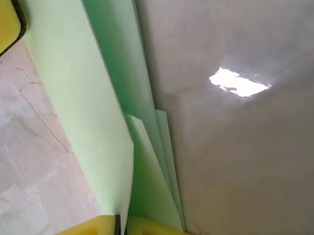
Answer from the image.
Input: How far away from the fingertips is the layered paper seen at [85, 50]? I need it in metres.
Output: 0.051
